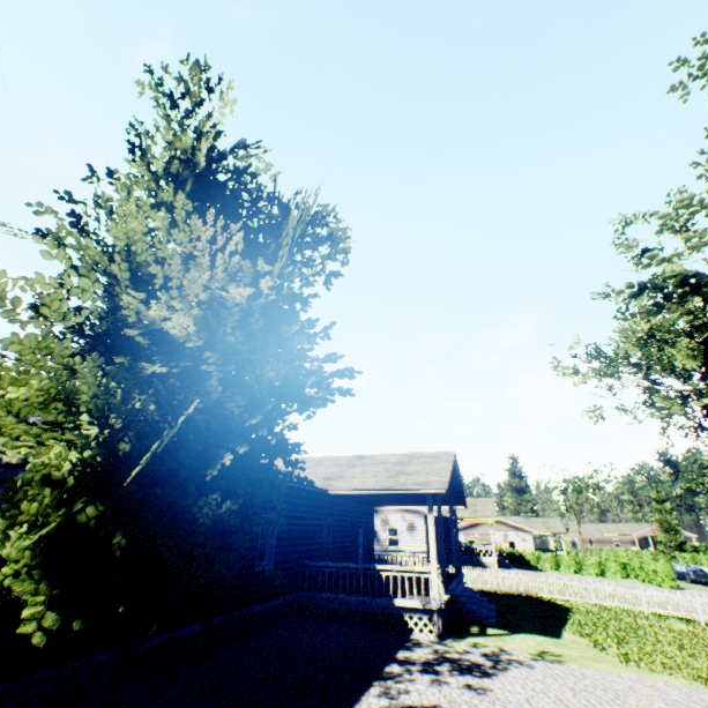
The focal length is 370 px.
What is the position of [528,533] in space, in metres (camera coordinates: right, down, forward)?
(22.88, 23.50, 48.84)

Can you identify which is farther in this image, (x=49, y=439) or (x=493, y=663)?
(x=493, y=663)

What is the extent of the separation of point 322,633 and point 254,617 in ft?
6.84

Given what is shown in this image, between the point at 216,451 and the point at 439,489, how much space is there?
11080mm

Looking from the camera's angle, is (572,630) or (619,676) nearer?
(619,676)

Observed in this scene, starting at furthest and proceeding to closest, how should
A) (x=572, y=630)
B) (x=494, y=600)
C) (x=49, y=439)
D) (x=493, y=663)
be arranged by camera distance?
(x=494, y=600) → (x=572, y=630) → (x=493, y=663) → (x=49, y=439)

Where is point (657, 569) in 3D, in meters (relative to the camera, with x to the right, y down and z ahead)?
(28.08, 19.97, 34.49)

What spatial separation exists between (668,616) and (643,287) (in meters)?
26.3

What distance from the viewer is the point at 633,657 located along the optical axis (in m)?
11.6

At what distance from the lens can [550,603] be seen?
20.0 metres

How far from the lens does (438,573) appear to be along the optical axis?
12786mm

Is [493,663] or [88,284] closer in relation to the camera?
[88,284]

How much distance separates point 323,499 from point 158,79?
50.6ft

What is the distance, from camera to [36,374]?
8.32 ft

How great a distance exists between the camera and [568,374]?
33084 millimetres

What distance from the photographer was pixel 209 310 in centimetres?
319

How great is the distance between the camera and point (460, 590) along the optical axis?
15107mm

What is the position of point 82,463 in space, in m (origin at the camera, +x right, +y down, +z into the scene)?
(-1.90, 0.77, 2.58)

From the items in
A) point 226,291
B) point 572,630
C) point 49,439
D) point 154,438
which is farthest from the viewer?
point 572,630

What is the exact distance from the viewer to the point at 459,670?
9.12 metres

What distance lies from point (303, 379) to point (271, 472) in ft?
3.01

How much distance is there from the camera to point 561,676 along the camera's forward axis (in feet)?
31.2

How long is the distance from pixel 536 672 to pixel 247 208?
12669mm
